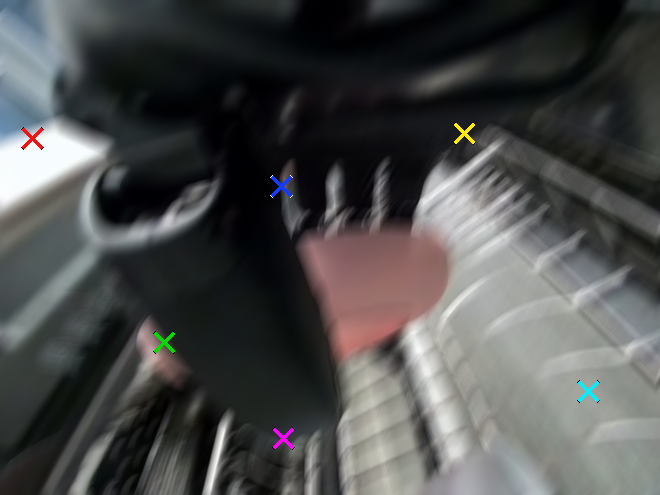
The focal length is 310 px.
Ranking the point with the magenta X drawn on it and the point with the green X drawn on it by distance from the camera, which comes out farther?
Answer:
point with the magenta X drawn on it
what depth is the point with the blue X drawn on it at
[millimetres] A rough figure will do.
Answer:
74
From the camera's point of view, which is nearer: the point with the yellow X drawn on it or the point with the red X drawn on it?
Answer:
point with the yellow X drawn on it
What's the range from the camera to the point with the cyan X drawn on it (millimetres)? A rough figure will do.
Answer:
494
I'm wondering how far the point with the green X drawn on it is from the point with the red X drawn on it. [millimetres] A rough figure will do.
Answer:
437
